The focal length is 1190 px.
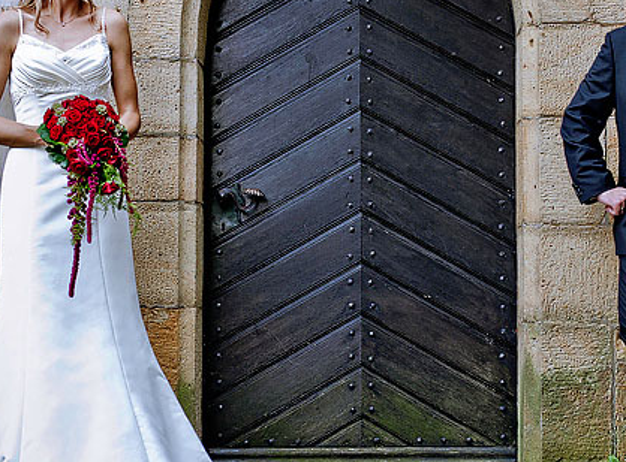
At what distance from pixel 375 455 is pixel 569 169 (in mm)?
1500

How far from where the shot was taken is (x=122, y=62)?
4417 mm

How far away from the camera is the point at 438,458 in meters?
4.94

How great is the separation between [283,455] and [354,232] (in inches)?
38.5

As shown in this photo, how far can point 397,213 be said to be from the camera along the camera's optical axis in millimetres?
5015

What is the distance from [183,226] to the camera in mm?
4817

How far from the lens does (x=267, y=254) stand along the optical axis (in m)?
5.03

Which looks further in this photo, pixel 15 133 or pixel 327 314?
pixel 327 314

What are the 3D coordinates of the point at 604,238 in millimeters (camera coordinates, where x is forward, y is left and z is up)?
(4725, -1168, -30)

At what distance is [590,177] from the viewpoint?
4195 mm

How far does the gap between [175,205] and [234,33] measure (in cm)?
81

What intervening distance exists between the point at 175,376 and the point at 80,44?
1.37 m

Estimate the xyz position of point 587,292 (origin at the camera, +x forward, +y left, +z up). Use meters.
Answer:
(4.72, -1.10, -0.25)

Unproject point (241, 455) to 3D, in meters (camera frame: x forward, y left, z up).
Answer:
(4.97, 0.30, -0.94)

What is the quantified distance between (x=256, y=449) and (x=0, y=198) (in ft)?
4.86

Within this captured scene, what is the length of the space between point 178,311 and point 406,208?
1045 millimetres

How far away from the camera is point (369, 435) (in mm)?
4969

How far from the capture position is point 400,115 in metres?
5.03

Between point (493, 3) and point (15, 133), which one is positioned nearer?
point (15, 133)

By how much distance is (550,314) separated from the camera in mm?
4725

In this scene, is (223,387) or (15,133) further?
(223,387)
